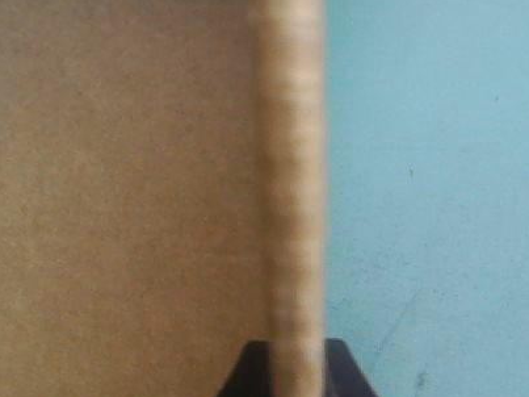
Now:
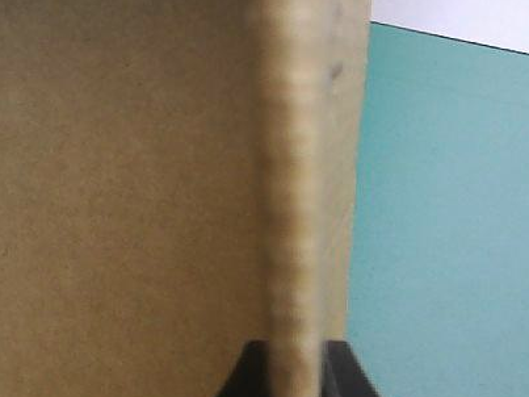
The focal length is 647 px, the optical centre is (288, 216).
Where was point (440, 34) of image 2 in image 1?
out of view
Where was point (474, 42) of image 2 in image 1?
out of view
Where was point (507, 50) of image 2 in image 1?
out of view
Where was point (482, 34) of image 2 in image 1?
out of view
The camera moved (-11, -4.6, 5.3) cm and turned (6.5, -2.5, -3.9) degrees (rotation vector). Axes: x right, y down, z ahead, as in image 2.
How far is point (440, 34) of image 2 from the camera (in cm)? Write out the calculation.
Match in image 1: out of view, so can't triangulate
Estimated depth: about 56.5 cm
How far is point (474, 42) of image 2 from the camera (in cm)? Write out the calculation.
Match in image 1: out of view, so can't triangulate
Estimated depth: about 55.6 cm
